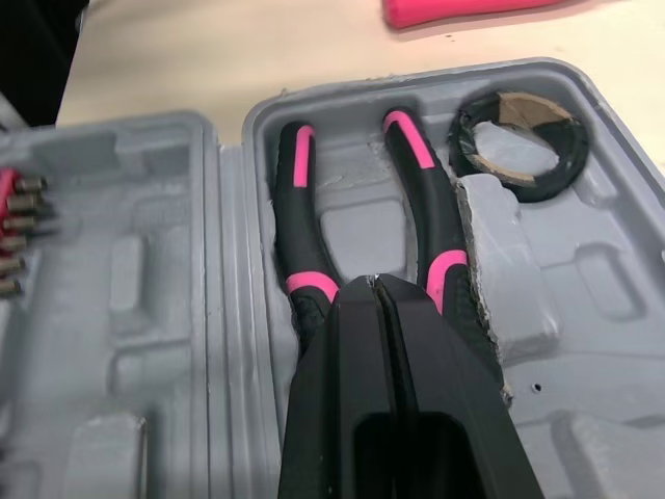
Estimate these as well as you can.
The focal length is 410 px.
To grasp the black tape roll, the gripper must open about 45 mm.
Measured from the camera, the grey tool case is 115 mm away.
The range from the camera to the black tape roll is 148 mm.
